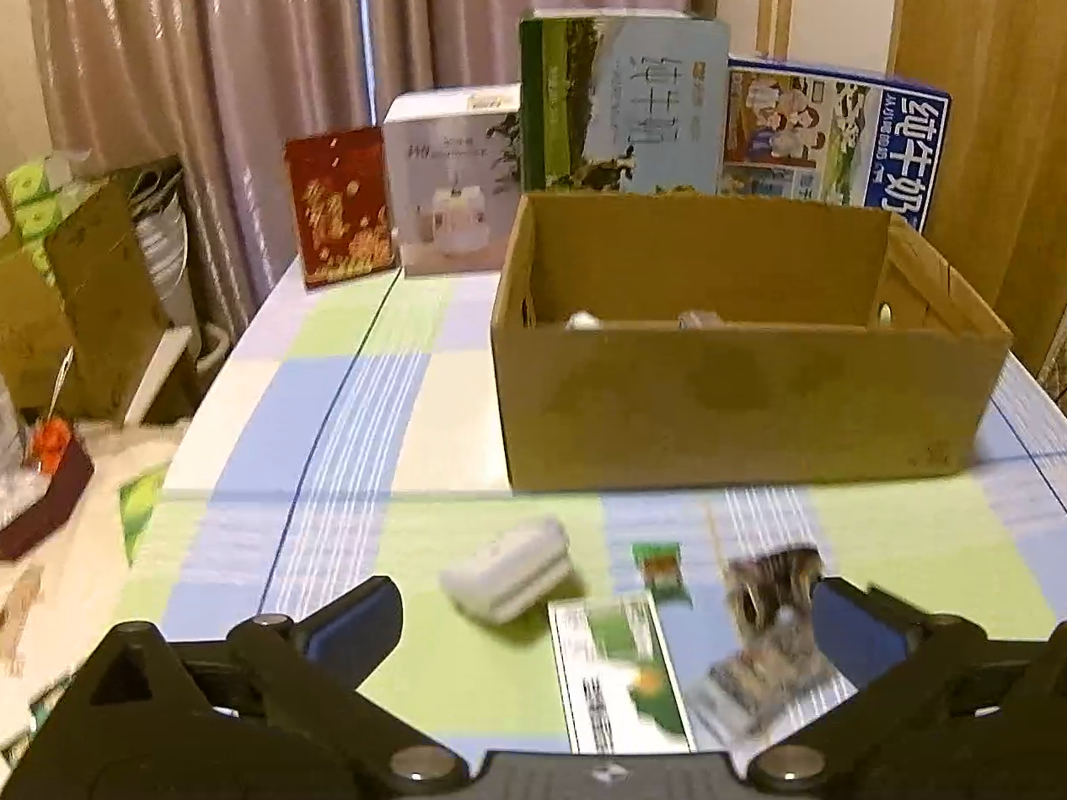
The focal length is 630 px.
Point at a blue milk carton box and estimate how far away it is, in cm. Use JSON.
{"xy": [835, 136], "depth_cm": 62.6}
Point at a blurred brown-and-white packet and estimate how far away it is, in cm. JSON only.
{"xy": [771, 636], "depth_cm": 31.8}
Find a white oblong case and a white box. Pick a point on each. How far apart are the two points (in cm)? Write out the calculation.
White oblong case: at (512, 580), depth: about 31.1 cm
White box: at (452, 183), depth: about 58.9 cm
Difference in the image plane: about 34.3 cm
Depth difference = 58.9 - 31.1 = 27.8 cm
Total distance = sqrt(difference in the image plane^2 + depth difference^2) = sqrt(34.3^2 + 27.8^2) = 44.2 cm
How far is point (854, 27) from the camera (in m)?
0.710
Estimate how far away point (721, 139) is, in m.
0.595
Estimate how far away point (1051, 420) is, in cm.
49.4
